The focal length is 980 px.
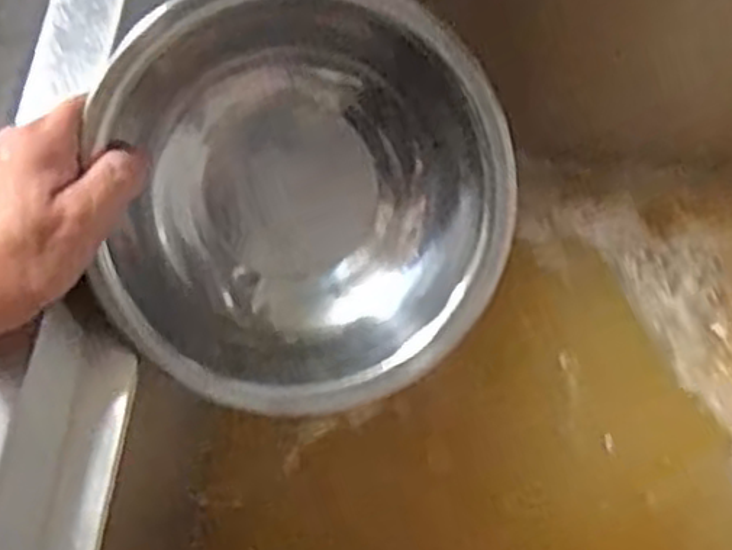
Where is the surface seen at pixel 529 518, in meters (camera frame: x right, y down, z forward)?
(0.106, 0.160, 0.642)

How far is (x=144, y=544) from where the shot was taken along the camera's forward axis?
1.974 ft

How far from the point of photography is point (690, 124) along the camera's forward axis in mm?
724

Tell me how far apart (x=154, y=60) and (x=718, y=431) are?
446 millimetres

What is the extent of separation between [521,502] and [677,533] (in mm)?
98

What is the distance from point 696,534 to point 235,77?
0.408m

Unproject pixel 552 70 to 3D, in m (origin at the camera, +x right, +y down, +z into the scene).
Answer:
(0.127, -0.140, 0.706)

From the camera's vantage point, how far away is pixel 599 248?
2.352 ft

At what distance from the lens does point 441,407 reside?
66.6cm

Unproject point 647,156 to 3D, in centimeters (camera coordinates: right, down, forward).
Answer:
(19.9, -8.3, 73.1)

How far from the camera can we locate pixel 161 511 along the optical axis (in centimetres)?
60.7

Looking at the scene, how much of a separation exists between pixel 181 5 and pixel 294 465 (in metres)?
0.327

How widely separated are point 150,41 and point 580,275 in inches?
15.17

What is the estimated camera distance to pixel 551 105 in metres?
0.719

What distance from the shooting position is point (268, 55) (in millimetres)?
445

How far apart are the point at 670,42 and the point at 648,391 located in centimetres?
23.7

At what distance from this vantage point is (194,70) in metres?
0.435

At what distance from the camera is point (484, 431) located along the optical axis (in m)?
0.662
